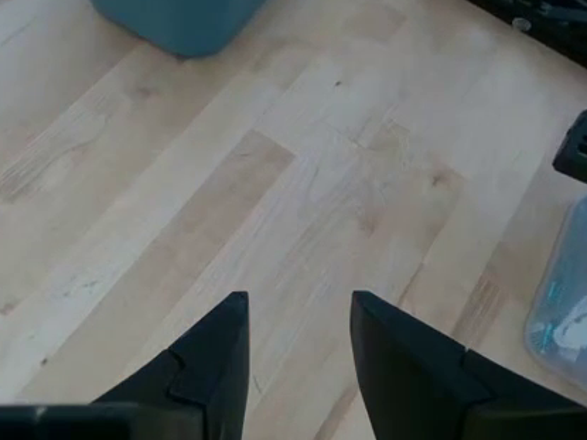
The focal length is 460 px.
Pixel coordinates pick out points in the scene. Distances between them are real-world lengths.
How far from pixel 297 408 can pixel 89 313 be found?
0.559 feet

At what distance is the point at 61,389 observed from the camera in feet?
1.02

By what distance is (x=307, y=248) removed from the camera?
0.38 metres

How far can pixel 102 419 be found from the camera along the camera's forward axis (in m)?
0.03

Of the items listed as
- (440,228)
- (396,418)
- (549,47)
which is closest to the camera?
(396,418)

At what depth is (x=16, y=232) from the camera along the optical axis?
1.133 ft

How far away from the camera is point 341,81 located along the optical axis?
0.46 metres

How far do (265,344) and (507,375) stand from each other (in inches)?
11.52

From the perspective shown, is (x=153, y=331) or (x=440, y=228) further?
(x=440, y=228)

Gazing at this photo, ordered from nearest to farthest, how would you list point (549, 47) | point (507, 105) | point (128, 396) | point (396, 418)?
point (128, 396)
point (396, 418)
point (507, 105)
point (549, 47)

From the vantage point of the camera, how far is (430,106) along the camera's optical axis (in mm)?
461

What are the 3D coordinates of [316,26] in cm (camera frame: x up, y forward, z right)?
(20.0, 47.7, 2.2)

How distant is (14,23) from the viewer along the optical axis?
418mm

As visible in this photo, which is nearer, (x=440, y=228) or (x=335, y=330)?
(x=335, y=330)

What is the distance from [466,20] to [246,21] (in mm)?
242

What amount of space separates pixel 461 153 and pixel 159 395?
43.4 cm

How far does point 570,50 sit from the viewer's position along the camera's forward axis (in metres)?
0.51

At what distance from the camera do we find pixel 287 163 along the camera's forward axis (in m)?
0.41

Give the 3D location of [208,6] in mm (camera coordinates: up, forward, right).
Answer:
(174, 369, -70)

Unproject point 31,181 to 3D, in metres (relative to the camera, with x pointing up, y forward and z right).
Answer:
(0.032, 0.363, -0.218)

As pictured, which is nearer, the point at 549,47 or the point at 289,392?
the point at 289,392

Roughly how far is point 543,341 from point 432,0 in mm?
370

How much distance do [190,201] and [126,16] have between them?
0.18 metres
